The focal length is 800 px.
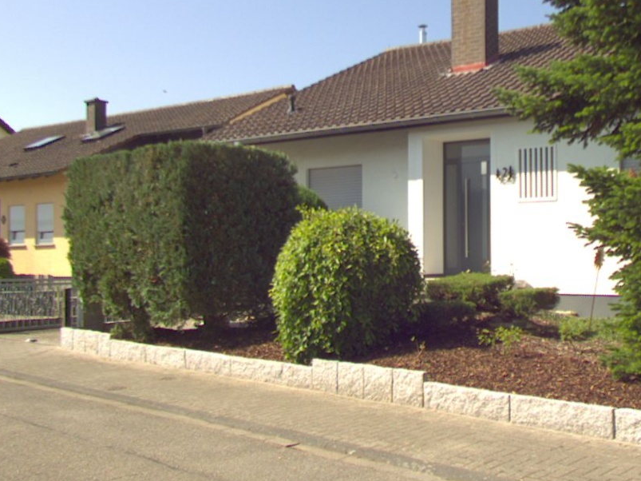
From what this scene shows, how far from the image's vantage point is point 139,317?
12648mm

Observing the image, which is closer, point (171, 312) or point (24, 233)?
point (171, 312)

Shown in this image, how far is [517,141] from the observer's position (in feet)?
42.2

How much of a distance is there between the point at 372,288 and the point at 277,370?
146 centimetres

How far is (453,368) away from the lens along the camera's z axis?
828cm

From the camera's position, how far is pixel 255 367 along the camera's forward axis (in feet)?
31.4

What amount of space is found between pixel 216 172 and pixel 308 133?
432cm

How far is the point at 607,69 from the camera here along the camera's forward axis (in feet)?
22.8

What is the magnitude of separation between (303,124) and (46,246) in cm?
1398

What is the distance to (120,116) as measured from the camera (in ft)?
108

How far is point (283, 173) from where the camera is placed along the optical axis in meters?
12.1

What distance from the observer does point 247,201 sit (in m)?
11.4

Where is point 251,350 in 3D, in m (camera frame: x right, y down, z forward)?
(-0.87, 1.36, 10.30)

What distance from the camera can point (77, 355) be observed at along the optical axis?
12483 millimetres

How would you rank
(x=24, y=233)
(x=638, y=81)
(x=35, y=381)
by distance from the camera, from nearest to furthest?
(x=638, y=81), (x=35, y=381), (x=24, y=233)

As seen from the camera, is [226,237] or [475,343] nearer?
[475,343]

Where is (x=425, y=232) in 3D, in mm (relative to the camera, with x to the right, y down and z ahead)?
(1892, -145, 14131)

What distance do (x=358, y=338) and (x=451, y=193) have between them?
5841mm

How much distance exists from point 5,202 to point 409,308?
21213 millimetres

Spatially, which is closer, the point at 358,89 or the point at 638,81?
the point at 638,81

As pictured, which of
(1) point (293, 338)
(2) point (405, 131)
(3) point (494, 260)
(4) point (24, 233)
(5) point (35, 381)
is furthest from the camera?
(4) point (24, 233)

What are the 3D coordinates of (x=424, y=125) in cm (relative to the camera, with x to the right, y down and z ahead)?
(185, -198, 1398)

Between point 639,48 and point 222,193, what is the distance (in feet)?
20.3
